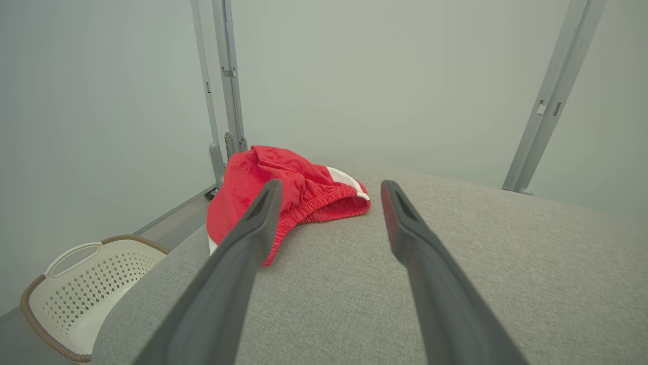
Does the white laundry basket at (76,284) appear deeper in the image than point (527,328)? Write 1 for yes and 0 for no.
1
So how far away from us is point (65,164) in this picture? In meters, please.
0.529 meters.
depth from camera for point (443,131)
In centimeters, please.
Maybe 75.1 centimeters.
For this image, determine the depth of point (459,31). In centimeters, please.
Point (459,31) sits about 63.3 centimeters away.
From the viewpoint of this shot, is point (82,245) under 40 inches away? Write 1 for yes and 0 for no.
1
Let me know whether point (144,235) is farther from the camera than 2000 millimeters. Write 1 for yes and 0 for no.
0
